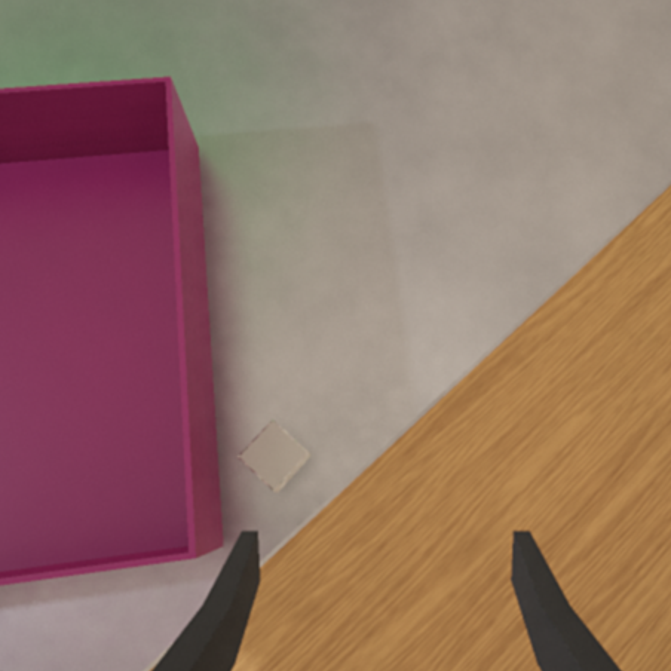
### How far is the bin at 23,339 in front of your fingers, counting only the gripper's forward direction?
17.4 centimetres

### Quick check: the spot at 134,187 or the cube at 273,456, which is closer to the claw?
the cube at 273,456

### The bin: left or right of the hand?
left

